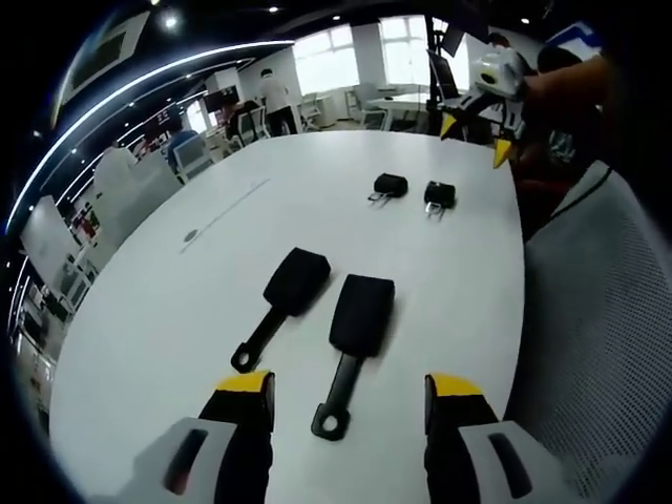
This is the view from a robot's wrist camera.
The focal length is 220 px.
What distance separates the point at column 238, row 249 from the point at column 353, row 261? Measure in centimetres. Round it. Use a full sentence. The 3D distance between the point at column 238, row 249 and the point at column 353, row 261 comes to 20 cm.
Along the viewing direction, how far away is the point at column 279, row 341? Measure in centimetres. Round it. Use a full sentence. Seen from the camera, the point at column 279, row 341 lies at a depth of 22 cm.
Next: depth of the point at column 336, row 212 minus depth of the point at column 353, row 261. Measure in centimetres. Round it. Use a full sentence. Seen from the camera, the point at column 336, row 212 lies further off than the point at column 353, row 261 by about 8 cm.
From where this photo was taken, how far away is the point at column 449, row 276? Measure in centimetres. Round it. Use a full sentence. Relative to the camera, the point at column 449, row 276 sits at a depth of 24 cm.
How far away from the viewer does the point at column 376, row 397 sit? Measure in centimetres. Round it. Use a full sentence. The point at column 376, row 397 sits 17 cm from the camera.
